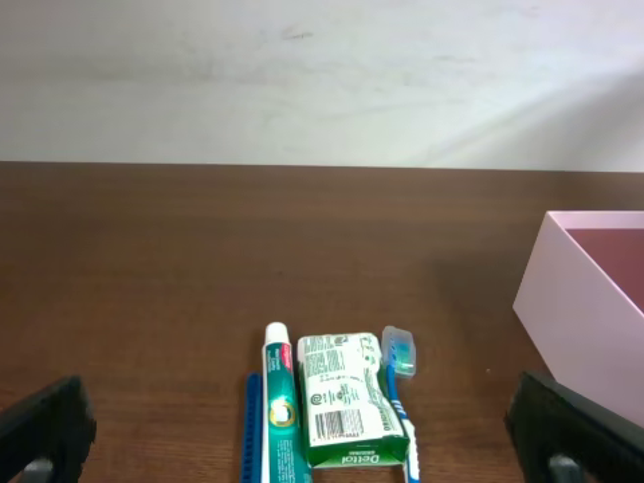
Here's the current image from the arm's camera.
What's the spatial distance between the toothpaste tube at (x=281, y=401) and the spot at (x=639, y=442)? Use a full sentence. -> Measured in 3D, the distance from the toothpaste tube at (x=281, y=401) to the spot at (x=639, y=442) is 22.3 centimeters.
What's the spatial distance between the green box at (x=342, y=401) and the blue toothbrush at (x=399, y=354)? Use a full sentence. -> Measured in 3D, the distance from the green box at (x=342, y=401) to the blue toothbrush at (x=399, y=354) is 7.5 centimeters.
What's the spatial distance between the spot at (x=491, y=141) and the spot at (x=215, y=48)? Use a full sentence. -> Measured in 3D, the distance from the spot at (x=491, y=141) to the spot at (x=215, y=48) is 38.6 centimeters.
What's the spatial distance between the spot at (x=58, y=102) and the spot at (x=447, y=326)? Use a full sentence. -> Measured in 3D, the distance from the spot at (x=58, y=102) to the spot at (x=447, y=326) is 56.9 centimeters.
What's the spatial distance between the spot at (x=234, y=213) and the spot at (x=185, y=153)? Use a full sentence. -> Measured in 3D, the distance from the spot at (x=234, y=213) to the spot at (x=185, y=153) is 17.3 centimeters.
How much distance separates the camera from the green box at (x=342, y=401)? Use a full sentence. -> The green box at (x=342, y=401) appears at a camera distance of 25.1 centimeters.
In terms of depth, which comes first from the camera: the toothpaste tube at (x=281, y=401) or the spot at (x=185, y=153)? Use a full sentence. -> Comparing how far the toothpaste tube at (x=281, y=401) and the spot at (x=185, y=153) are from the camera, the nearer is the toothpaste tube at (x=281, y=401).
